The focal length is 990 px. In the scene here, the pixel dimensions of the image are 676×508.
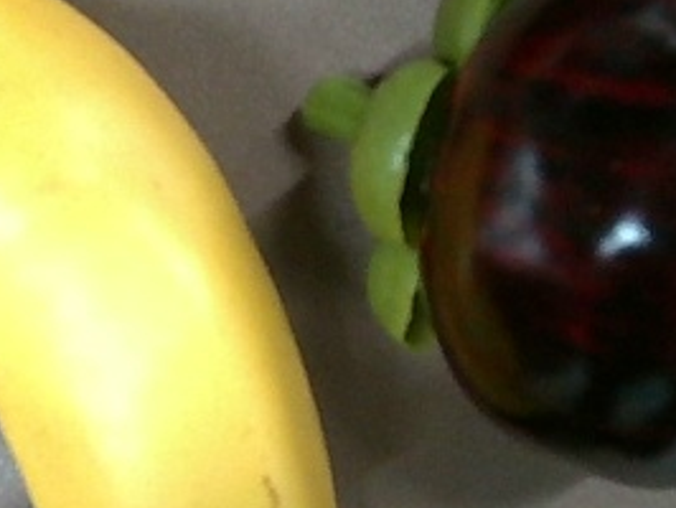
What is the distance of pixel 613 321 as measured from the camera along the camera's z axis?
0.096 meters

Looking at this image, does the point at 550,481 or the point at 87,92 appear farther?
the point at 550,481

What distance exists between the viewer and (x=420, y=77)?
11.3 centimetres

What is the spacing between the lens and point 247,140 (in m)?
0.147

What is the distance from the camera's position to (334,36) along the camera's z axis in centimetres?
14.5

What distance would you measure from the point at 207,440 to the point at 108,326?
18 mm

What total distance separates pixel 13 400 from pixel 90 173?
2.9 cm

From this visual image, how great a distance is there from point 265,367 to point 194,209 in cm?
2.1

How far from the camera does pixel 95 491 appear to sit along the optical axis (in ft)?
0.372

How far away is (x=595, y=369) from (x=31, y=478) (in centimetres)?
6.8

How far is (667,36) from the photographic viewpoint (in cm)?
9.4

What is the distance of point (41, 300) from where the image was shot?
112 millimetres

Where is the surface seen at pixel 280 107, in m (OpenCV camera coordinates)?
(-0.009, -0.022, 0.146)

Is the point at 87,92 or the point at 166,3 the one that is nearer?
the point at 87,92

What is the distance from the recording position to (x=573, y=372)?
9.9 centimetres

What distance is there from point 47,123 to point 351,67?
0.050m

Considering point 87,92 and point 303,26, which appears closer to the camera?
point 87,92

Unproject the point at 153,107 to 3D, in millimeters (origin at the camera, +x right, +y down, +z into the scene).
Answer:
(-22, -18, 120)

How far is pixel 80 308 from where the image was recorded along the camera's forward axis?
11.2 centimetres

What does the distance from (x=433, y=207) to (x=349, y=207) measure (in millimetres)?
41

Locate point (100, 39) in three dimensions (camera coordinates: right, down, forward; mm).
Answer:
(-29, -27, 121)
